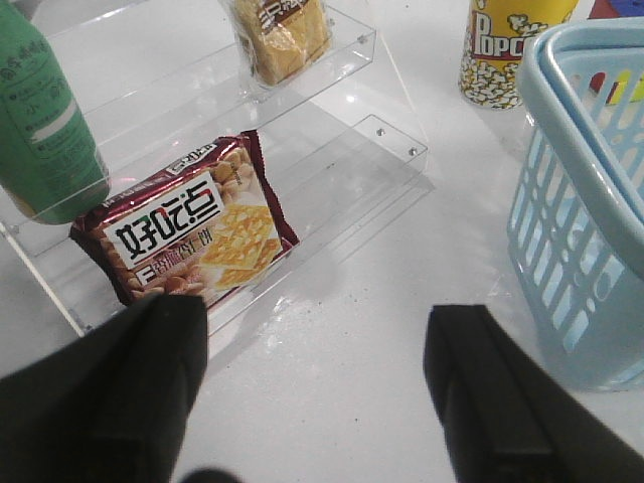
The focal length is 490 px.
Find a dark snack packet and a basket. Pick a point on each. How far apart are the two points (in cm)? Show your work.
Dark snack packet: pixel (199, 228), depth ≈ 36.0 cm
Basket: pixel (576, 225), depth ≈ 32.0 cm
Offset in the image plane ≈ 25.3 cm
Depth offset = 36.0 − 32.0 = 4.0 cm
Total distance = √(offset in the image plane² + depth offset²) = √(25.3² + 4.0²) = 25.6 cm
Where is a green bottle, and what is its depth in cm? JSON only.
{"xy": [52, 168], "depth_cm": 31.6}
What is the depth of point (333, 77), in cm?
46.0
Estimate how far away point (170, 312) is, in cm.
10.5
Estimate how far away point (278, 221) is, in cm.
41.9
